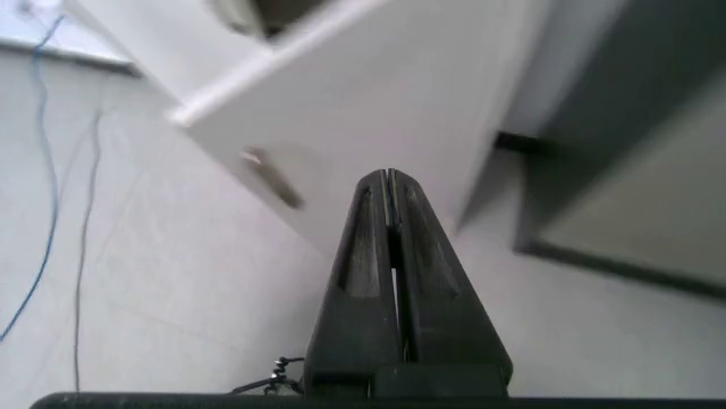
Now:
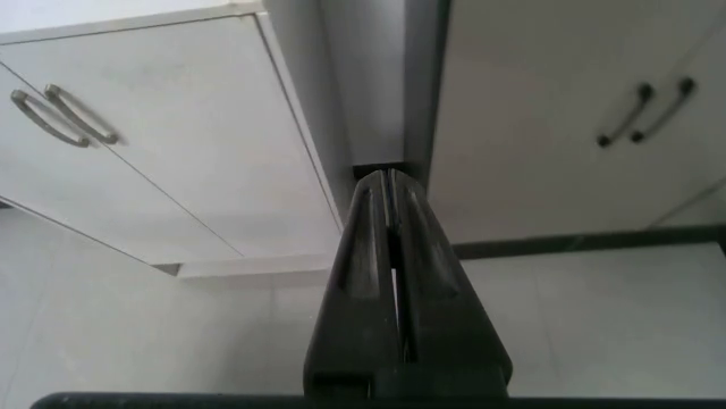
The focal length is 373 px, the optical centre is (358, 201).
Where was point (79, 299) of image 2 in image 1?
[191, 189]
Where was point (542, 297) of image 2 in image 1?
[670, 347]
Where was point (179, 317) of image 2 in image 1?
[274, 236]
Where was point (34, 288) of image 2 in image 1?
[157, 167]
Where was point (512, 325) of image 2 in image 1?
[620, 364]
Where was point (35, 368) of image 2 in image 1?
[147, 239]
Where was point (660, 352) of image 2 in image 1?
out of view
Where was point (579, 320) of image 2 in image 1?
[709, 390]
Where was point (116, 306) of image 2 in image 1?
[221, 206]
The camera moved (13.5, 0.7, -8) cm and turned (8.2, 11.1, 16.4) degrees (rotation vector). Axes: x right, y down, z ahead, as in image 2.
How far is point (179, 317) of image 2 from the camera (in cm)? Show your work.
Match in image 1: (274, 236)
Lens distortion: small
Without the rotation = (274, 236) rotated by (-8.2, -11.1, -16.4) degrees = (214, 330)
Disparity in x = 214 − 179 = 35 px
Pixels from centre = 214 − 358 = -144 px
Depth = (focal length × move right − pixels from centre × move ahead) ÷ disparity = (373 × 13.5 − (-144) × (-8)) ÷ 35 = (5035.5 − 1152) ÷ 35 = 3883.5 ÷ 35 = 111.0 cm
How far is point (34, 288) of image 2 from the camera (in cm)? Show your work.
Match in image 1: (157, 167)
Lens distortion: small
Without the rotation = (157, 167) rotated by (-8.2, -11.1, -16.4) degrees = (56, 297)
Disparity in x = 56 − 34 = 22 px
Pixels from centre = 56 − 358 = -302 px
Depth = (focal length × move right − pixels from centre × move ahead) ÷ disparity = (373 × 13.5 − (-302) × (-8)) ÷ 22 = (5035.5 − 2416) ÷ 22 = 2619.5 ÷ 22 = 119.1 cm
